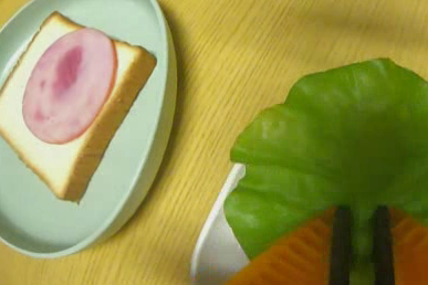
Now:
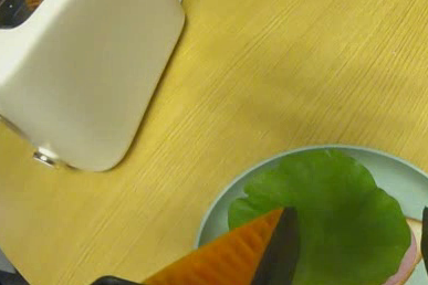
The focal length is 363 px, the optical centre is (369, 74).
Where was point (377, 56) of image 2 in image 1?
out of view
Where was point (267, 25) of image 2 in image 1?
out of view
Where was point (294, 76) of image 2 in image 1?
out of view
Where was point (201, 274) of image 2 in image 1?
on the gripper
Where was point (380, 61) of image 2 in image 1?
out of view
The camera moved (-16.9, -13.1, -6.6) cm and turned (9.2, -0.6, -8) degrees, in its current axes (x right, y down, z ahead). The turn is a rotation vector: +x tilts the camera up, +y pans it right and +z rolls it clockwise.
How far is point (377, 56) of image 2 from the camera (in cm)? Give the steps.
Match in image 1: out of view, so can't triangulate
Depth ~ 37.5 cm
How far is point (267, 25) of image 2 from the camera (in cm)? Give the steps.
Match in image 1: out of view, so can't triangulate
Depth ~ 39.3 cm
